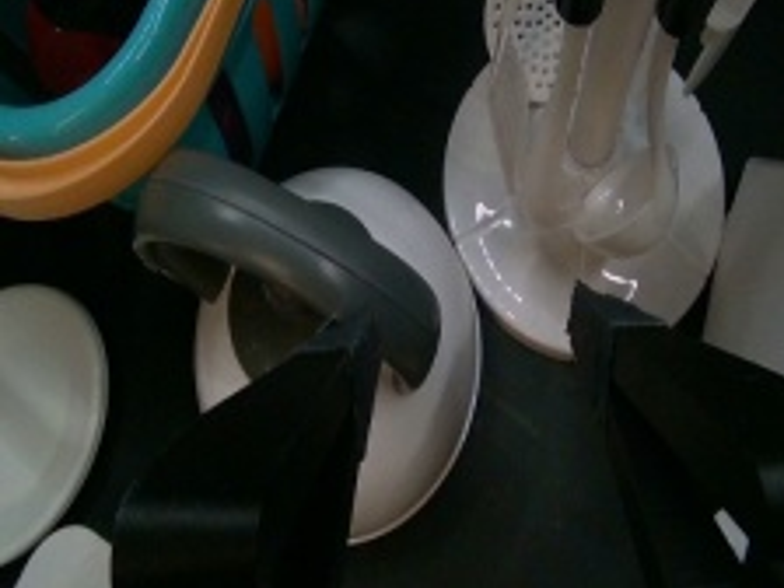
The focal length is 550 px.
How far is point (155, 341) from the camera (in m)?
0.273
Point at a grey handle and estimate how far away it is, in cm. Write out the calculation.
Location: (201, 215)
Endpoints: (142, 200), (440, 321)
Size in the image = √((440 − 142)² + (321 − 200)²) = 322 px
Physical size ≈ 9.3 cm
Depth = focal length × physical size / size in the image = 550 × 9.3 / 322 = 15.9 cm
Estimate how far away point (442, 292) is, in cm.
22.0
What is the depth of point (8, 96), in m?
0.272
